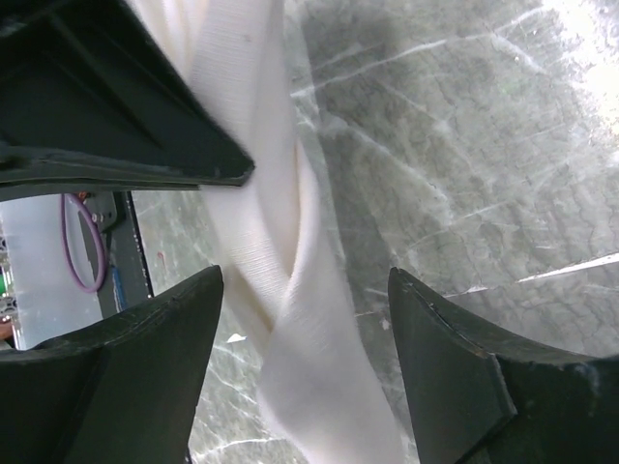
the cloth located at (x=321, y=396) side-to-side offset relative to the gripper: right: 8 millimetres
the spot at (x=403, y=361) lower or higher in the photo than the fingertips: lower
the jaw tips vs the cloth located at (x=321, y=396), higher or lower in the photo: higher
